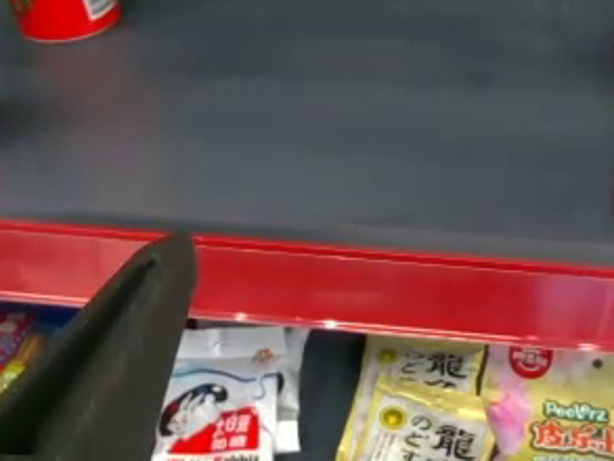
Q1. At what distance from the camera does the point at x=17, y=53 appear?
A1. Roughly 500 mm.

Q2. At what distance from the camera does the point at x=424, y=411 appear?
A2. Roughly 700 mm.

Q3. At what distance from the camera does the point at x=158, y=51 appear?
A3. Roughly 484 mm.

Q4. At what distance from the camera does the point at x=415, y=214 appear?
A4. Roughly 316 mm.

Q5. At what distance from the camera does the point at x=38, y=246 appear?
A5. Roughly 351 mm.

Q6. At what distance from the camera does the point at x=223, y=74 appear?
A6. Roughly 449 mm.

